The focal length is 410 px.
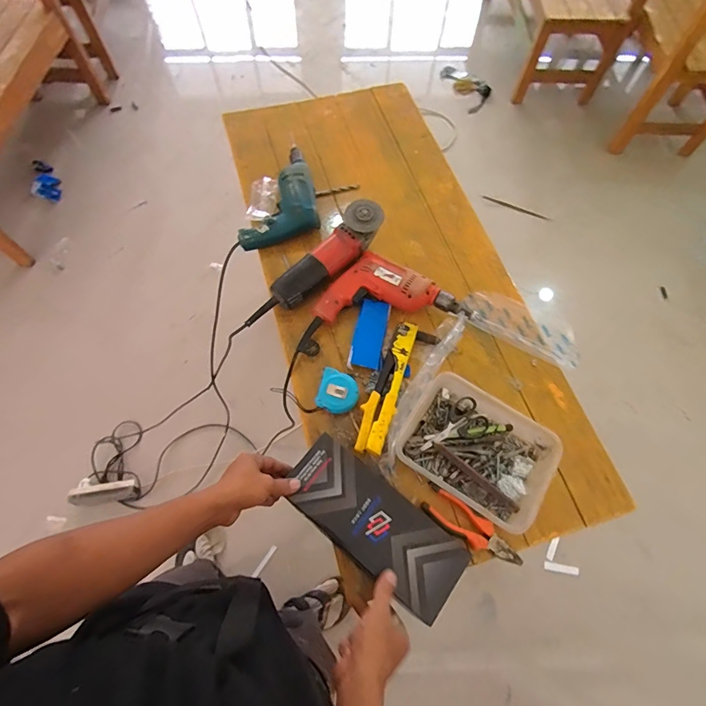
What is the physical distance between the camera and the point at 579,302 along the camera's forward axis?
192.9cm

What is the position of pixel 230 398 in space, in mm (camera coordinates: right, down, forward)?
(-406, 150, 1362)

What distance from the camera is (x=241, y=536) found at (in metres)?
1.318

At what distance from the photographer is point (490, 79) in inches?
93.16

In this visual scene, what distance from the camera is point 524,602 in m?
1.272

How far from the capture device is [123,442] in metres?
1.320

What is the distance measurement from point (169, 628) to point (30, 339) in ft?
5.613

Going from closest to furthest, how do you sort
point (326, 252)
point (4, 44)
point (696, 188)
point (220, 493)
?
point (220, 493) → point (326, 252) → point (4, 44) → point (696, 188)

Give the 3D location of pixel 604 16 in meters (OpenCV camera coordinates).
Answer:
(1.034, -1.384, 1.691)

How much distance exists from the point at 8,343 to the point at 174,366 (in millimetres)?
709

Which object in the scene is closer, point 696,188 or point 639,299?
point 639,299

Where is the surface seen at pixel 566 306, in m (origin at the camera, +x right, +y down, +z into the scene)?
(1.015, -0.221, 1.953)

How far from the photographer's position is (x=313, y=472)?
0.627 m

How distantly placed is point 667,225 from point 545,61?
1183 mm

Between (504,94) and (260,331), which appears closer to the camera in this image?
(260,331)

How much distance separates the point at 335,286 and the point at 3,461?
182.7cm

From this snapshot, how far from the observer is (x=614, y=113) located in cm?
202.3

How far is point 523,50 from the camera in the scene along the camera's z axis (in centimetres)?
215.3

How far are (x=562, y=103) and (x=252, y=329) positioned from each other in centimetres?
197.3

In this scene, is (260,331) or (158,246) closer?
(260,331)

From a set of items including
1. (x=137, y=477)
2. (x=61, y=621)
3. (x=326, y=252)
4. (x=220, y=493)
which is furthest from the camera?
(x=137, y=477)

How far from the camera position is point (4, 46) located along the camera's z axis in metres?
1.509

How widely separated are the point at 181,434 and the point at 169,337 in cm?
41.3
